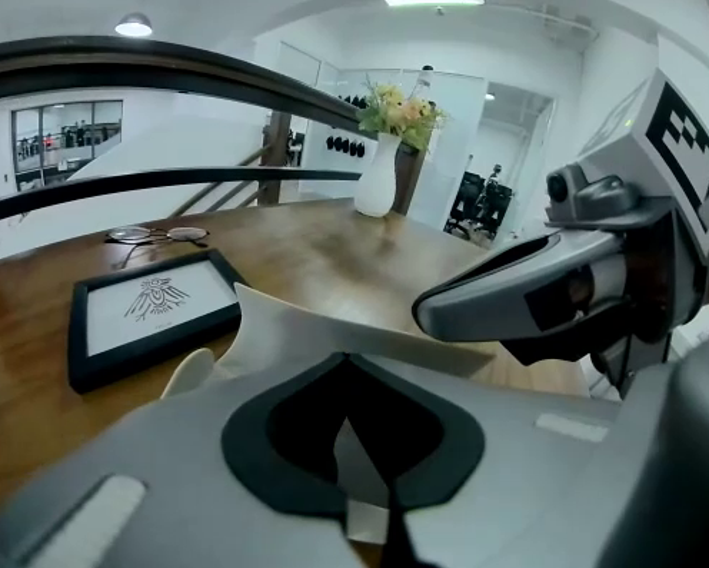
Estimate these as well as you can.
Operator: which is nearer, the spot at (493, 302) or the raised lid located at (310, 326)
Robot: The spot at (493, 302) is closer to the camera.
